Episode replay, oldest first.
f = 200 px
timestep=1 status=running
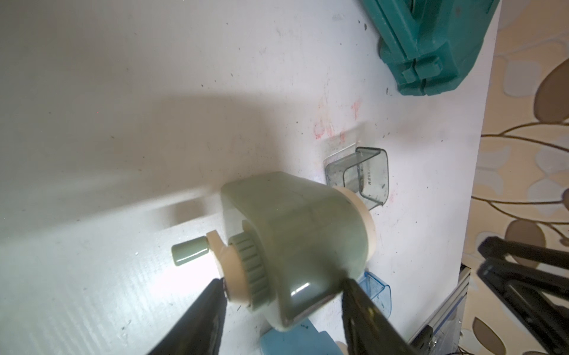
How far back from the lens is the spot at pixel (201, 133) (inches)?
5 inches
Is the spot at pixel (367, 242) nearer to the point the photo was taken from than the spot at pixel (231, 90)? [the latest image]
yes
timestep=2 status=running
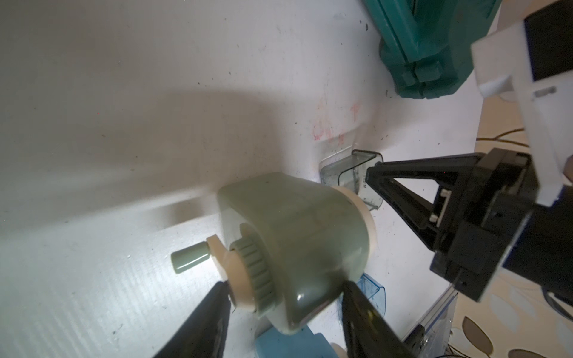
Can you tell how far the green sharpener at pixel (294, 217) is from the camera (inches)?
4 inches
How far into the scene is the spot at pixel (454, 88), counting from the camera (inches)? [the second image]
7 inches
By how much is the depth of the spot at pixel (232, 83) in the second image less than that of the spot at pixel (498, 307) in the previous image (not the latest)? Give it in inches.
14 inches
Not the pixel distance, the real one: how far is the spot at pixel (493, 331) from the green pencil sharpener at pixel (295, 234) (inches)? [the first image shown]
30 inches
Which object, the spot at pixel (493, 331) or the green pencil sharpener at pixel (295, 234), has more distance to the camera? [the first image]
the spot at pixel (493, 331)
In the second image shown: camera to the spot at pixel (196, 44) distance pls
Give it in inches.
4 inches
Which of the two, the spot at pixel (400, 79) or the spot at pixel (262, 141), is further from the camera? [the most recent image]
the spot at pixel (400, 79)
